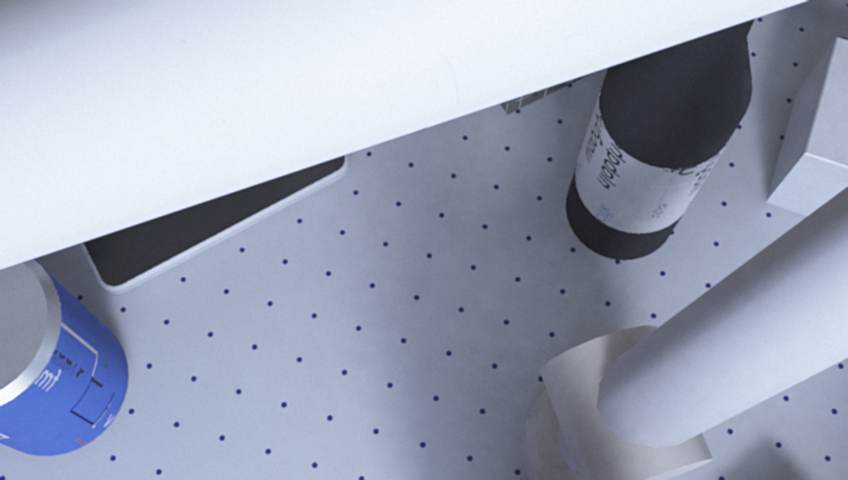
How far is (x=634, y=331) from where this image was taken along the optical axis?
403 mm

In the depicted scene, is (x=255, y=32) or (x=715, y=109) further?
(x=715, y=109)

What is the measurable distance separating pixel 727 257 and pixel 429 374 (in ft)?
0.56

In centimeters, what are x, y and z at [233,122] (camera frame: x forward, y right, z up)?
(12.9, -2.4, 1.5)

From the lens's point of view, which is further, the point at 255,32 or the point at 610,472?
the point at 610,472

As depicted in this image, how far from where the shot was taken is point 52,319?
1.357 feet

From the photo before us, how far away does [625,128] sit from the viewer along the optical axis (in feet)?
1.37

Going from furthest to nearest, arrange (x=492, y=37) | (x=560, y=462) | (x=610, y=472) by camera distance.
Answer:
(x=560, y=462), (x=610, y=472), (x=492, y=37)

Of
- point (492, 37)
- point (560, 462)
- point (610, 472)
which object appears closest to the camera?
point (492, 37)

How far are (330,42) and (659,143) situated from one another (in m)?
0.31

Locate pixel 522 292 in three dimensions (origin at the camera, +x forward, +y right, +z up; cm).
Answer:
(53.1, 5.2, -2.8)

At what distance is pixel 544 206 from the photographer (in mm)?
549

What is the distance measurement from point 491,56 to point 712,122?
0.30m

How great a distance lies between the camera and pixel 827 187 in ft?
1.68

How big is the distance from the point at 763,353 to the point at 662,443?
87 mm

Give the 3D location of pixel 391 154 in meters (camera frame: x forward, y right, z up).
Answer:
(0.560, -0.018, 0.048)

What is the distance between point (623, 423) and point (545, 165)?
8.22 inches

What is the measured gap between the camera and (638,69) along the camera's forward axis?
39.8 cm

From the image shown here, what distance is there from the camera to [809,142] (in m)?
0.49

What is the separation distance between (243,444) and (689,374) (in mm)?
252

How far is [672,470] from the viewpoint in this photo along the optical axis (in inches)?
15.09

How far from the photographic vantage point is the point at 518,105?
0.56 meters
